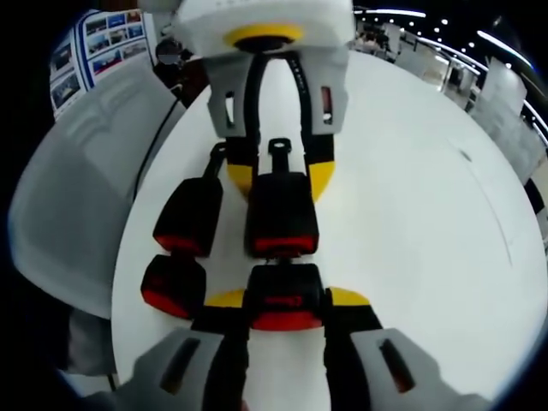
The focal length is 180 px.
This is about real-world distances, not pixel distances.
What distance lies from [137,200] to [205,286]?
16.3cm

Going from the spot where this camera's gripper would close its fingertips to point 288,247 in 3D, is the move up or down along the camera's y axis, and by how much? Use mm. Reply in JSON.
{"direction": "up", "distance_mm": 34}

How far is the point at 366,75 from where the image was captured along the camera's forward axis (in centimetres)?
47.0

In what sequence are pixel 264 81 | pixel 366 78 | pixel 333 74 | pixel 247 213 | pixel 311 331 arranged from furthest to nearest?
pixel 366 78 → pixel 264 81 → pixel 247 213 → pixel 311 331 → pixel 333 74

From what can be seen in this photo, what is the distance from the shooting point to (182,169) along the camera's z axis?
21.4 centimetres

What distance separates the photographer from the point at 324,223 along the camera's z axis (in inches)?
6.32

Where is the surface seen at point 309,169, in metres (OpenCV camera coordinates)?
(0.023, -0.030, 0.135)

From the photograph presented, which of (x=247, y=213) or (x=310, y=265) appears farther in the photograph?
(x=247, y=213)

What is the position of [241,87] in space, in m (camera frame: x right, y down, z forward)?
(-0.025, -0.079, 0.097)

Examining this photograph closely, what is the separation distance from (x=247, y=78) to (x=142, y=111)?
0.299 m

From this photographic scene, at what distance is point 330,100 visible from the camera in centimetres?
10.1

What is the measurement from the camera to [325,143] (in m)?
0.122

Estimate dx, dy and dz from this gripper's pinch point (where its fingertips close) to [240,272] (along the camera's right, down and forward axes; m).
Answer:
(-0.036, -0.009, 0.014)

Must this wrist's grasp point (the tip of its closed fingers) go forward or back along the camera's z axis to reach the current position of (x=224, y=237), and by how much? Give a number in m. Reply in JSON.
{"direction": "forward", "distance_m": 0.032}

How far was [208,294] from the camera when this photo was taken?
0.423 feet

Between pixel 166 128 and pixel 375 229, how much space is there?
1.313 ft

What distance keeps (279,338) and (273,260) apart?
0.211ft

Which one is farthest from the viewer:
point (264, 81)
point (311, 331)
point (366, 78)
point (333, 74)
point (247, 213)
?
point (366, 78)

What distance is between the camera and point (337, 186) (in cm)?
18.3

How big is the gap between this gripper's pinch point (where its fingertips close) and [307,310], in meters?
0.030

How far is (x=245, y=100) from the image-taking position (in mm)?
105

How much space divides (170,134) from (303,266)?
1.072 ft

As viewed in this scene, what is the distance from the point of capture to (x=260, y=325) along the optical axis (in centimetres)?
10.0

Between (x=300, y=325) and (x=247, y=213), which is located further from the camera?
(x=247, y=213)

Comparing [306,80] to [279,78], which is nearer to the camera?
[306,80]

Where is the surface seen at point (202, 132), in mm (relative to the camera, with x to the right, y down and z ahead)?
(-128, -128, 263)

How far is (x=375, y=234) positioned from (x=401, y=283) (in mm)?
54
